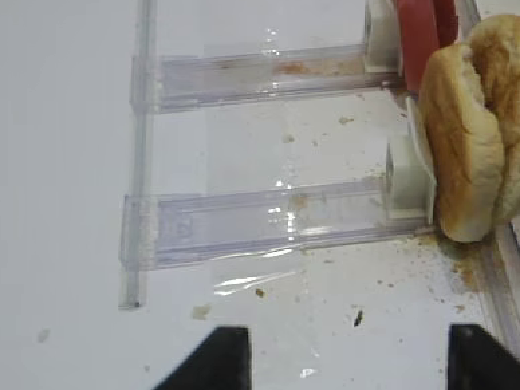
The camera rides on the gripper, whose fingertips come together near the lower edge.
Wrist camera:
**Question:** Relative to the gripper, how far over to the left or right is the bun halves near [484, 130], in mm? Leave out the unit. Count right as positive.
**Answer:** +55

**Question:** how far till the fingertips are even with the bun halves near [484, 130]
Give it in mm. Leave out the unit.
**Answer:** 149

